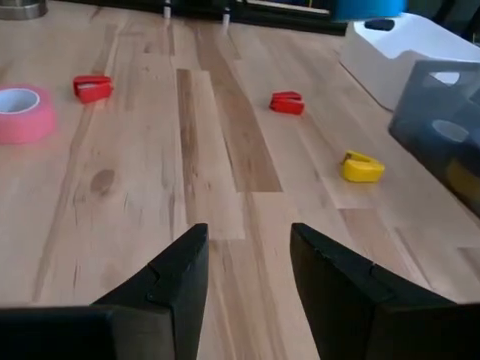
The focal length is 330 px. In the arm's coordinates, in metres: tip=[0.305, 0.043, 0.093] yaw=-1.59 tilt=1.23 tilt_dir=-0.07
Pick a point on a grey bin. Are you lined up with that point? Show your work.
Grey bin: pixel (467, 131)
Going straight down, the gripper lands: below the image
Error right in the image ≈ 0.239 m
Error up in the image ≈ 0.203 m
Image right, in the arm's axes = (cos(yaw), sin(yaw)) = (cos(-1.59), sin(-1.59)) = (-0.019, -1.000)
Image up, in the arm's axes = (-sin(yaw), cos(yaw)) = (1.000, -0.019)
Move = error right × image right + error up × image up = 0.239 × (-0.019, -1.000) + 0.203 × (1.000, -0.019) = (0.198, -0.243) m
Goal = tip + move = (0.305, 0.043) + (0.198, -0.243) = (0.503, -0.200) m
Distance to move = √(0.198² + (-0.243)²) = 0.313 m
Lined up (within 0.02 m)? 0.313 ≥ 0.02, so no
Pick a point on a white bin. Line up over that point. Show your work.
White bin: pixel (380, 56)
Going straight down, the gripper lands: below the image
Error right in the image ≈ 0.214 m
Error up in the image ≈ 0.379 m
Image right, in the arm's axes = (cos(yaw), sin(yaw)) = (cos(-1.59), sin(-1.59)) = (-0.019, -1.000)
Image up, in the arm's axes = (-sin(yaw), cos(yaw)) = (1.000, -0.019)
Move = error right × image right + error up × image up = 0.214 × (-0.019, -1.000) + 0.379 × (1.000, -0.019) = (0.375, -0.221) m
Goal = tip + move = (0.305, 0.043) + (0.375, -0.221) = (0.680, -0.178) m
Distance to move = √(0.375² + (-0.221)²) = 0.435 m
Lined up to begin with (within 0.02 m)? 0.435 ≥ 0.02, so no
